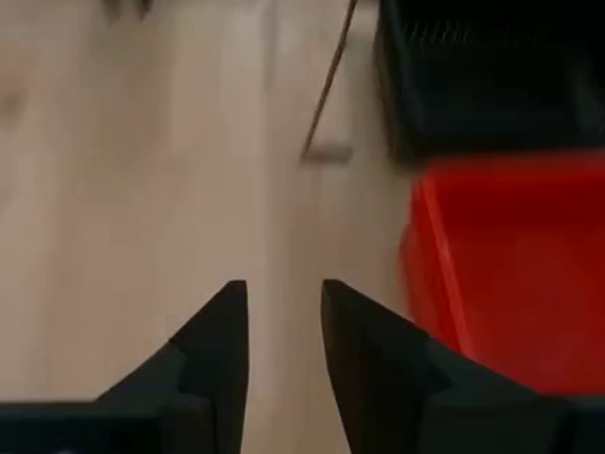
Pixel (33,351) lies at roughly 14 inches from the camera.
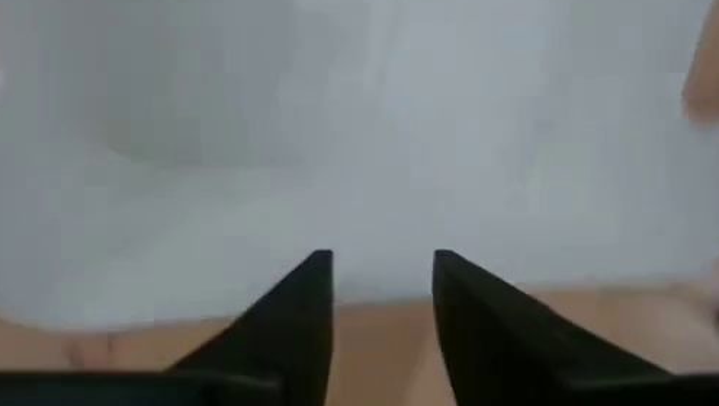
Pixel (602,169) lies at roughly 9 inches from the camera.
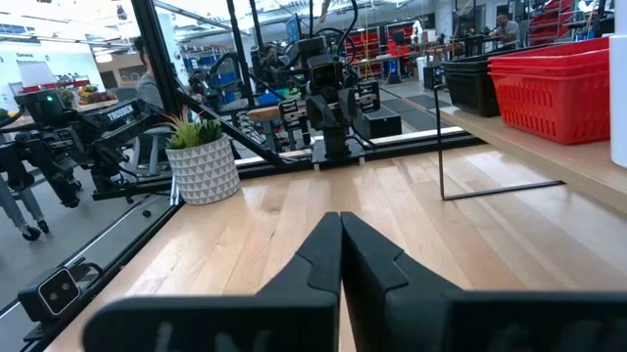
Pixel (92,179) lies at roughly 30 inches from the camera.
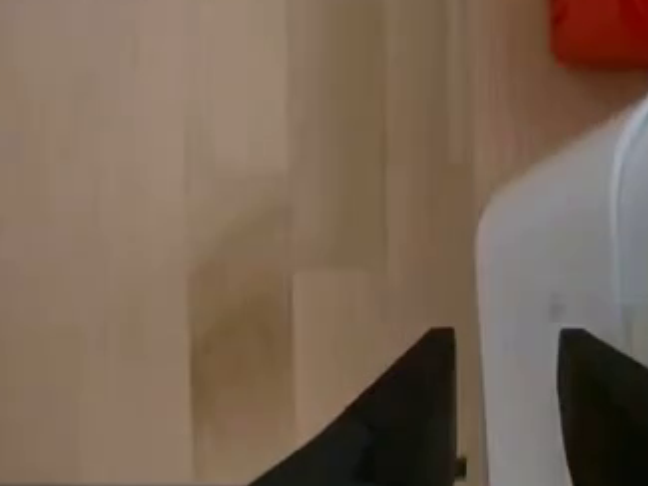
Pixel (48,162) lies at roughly 12 inches from the camera.
